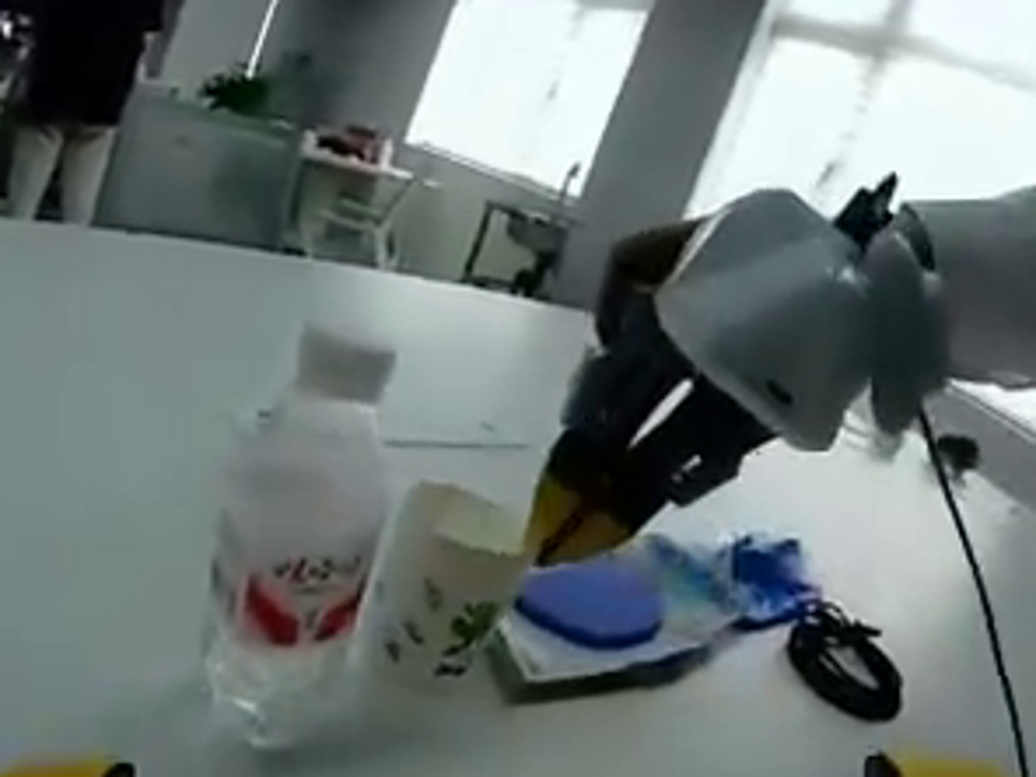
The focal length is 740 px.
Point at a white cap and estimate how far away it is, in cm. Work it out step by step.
Position in the image: (341, 365)
Edges: (299, 356), (388, 374)
Size in the image = sqrt((388 - 299)^2 + (374 - 356)^2) = 91 px
Physical size ≈ 3.0 cm
Distance = focal length * physical size / size in the image = 740 * 3.0 / 91 = 24.4 cm
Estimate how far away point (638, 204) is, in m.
3.21
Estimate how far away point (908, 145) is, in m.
2.29
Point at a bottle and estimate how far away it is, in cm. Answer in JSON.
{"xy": [309, 484], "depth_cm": 23.8}
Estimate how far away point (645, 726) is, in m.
0.38
